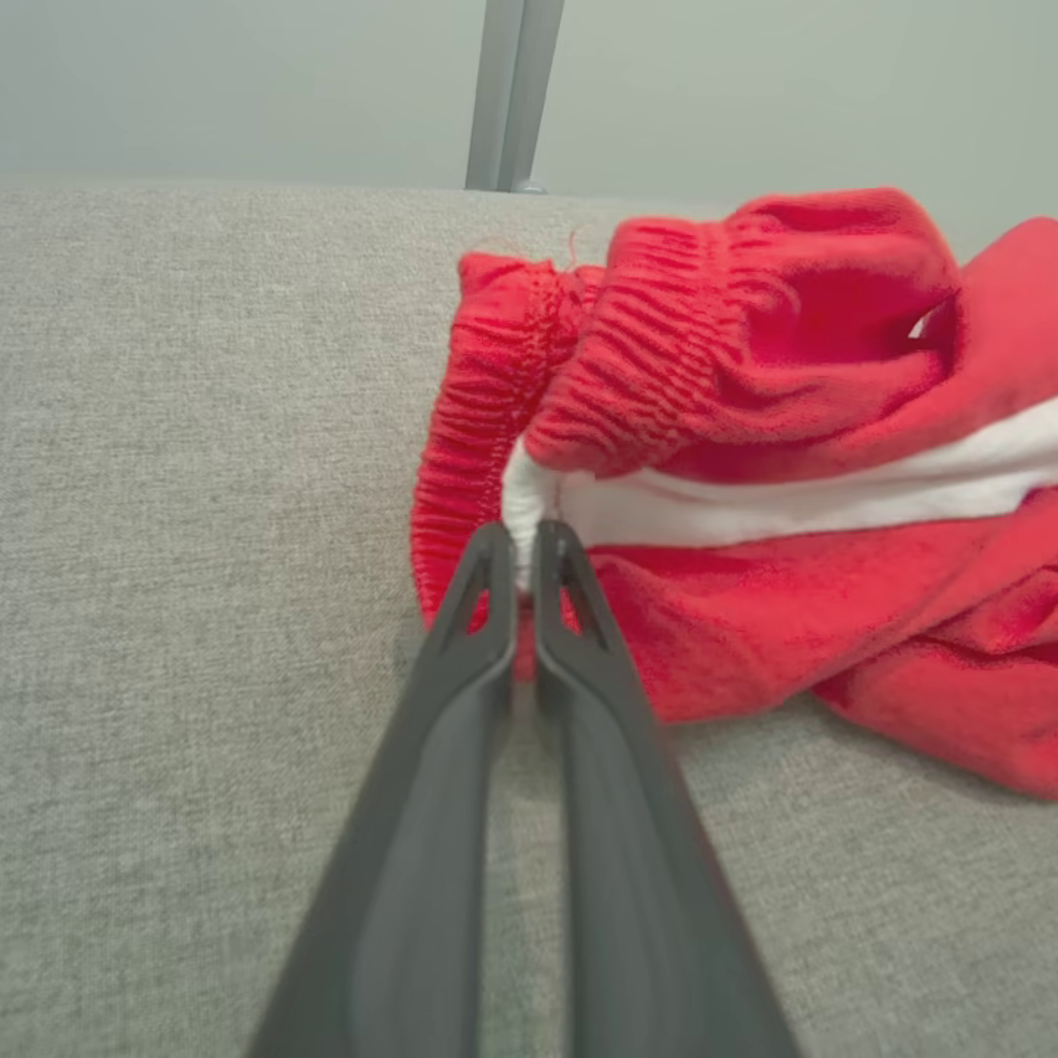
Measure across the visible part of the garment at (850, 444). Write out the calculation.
True size: about 8.4 cm
Opposite edges: (801, 689), (902, 195)
Size in pixels = sqrt((902 - 801)^2 + (689 - 195)^2) = 504 px
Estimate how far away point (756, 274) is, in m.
0.101
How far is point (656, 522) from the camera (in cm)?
11.7
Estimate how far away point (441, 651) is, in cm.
8.1
